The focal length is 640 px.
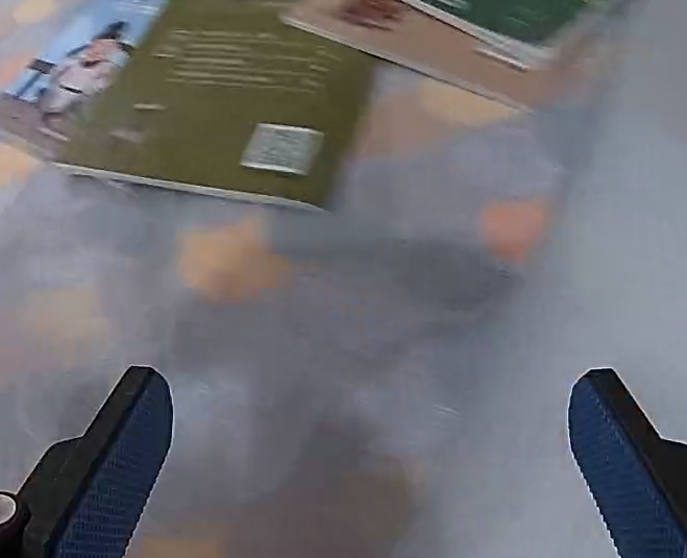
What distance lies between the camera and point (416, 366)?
0.25m

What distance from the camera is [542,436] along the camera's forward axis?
8.94 inches

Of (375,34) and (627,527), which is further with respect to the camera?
(375,34)

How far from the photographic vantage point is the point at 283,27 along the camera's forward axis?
0.35m

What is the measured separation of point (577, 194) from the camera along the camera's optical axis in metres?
0.27

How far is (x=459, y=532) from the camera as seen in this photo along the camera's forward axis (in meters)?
0.21

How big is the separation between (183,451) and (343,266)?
10.3 centimetres

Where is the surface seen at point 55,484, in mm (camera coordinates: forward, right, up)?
(80, -40, -30)

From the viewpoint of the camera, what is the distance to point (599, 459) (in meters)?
0.10

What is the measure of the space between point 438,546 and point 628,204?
6.63 inches

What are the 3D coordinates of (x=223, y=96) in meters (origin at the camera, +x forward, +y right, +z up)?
(0.331, -0.065, 0.097)

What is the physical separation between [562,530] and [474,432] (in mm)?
50

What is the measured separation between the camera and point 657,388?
0.23 m

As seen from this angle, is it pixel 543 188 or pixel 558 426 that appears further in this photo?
pixel 543 188

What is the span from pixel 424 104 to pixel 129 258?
6.50 inches

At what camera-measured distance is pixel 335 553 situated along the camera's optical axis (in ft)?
0.71

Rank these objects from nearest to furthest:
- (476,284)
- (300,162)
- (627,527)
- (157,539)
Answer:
1. (627,527)
2. (157,539)
3. (476,284)
4. (300,162)
